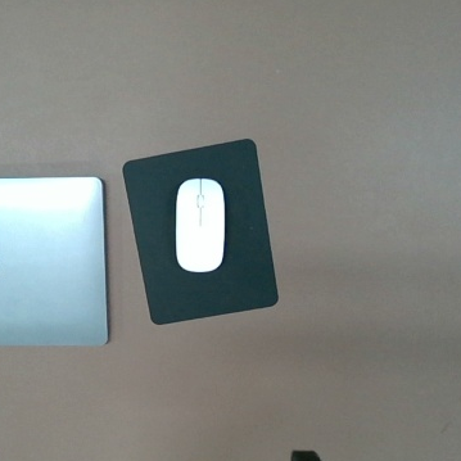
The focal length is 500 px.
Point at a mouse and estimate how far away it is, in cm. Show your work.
Position in the image: (200, 195)
Edge pixels: (200, 179), (200, 272)
Span in pixels = 272 - 179 = 93 px
Physical span ≈ 11.1 cm
Distance from the camera = focal length · physical span / span in pixels = 500 · 11.1 / 93 = 59.7 cm
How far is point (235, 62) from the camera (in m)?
0.58
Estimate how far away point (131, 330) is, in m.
0.63
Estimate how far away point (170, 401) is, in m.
0.65
